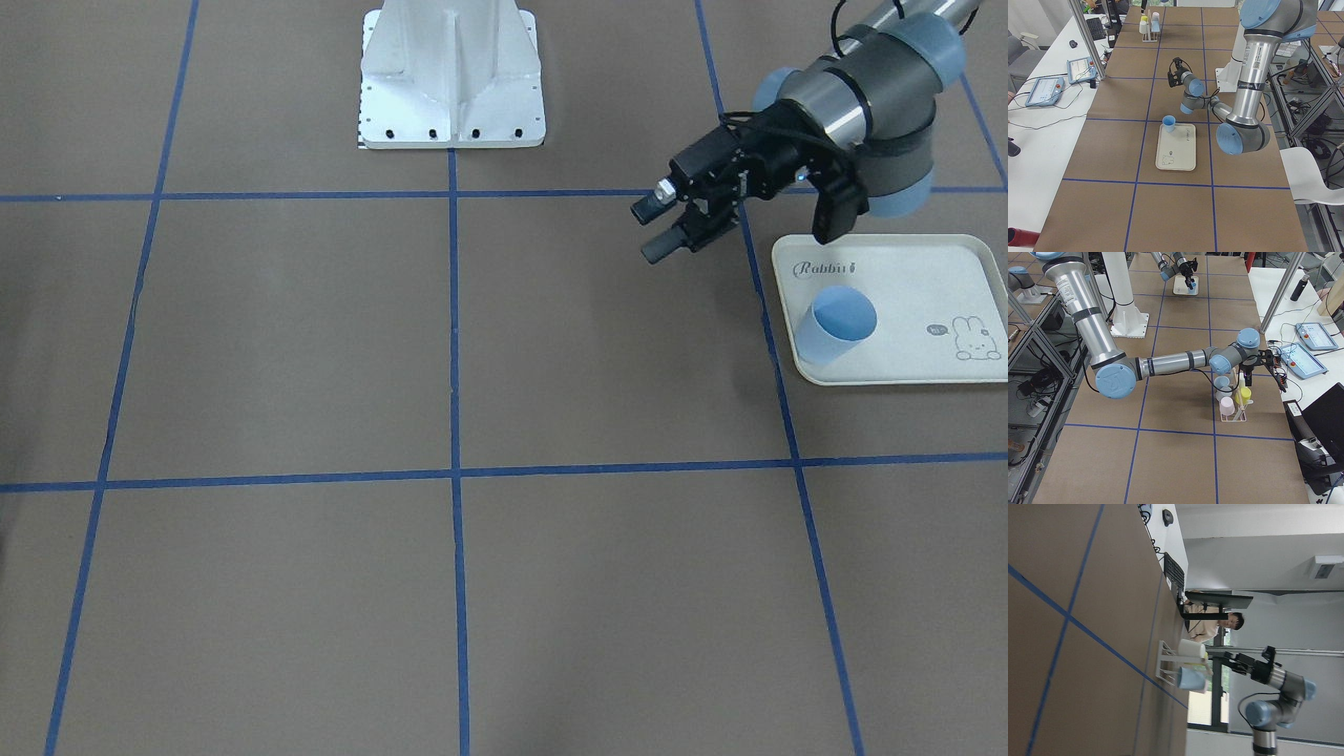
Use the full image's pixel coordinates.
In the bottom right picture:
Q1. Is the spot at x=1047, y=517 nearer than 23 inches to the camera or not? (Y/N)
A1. Y

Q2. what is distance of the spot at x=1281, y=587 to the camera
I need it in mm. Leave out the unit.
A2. 2981

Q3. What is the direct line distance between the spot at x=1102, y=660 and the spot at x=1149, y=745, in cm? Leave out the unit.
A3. 42.8

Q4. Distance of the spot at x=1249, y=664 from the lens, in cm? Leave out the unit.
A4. 91.9

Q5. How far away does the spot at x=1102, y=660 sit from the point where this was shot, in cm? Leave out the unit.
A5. 51.7

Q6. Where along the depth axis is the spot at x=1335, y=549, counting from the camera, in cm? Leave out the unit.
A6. 232.0

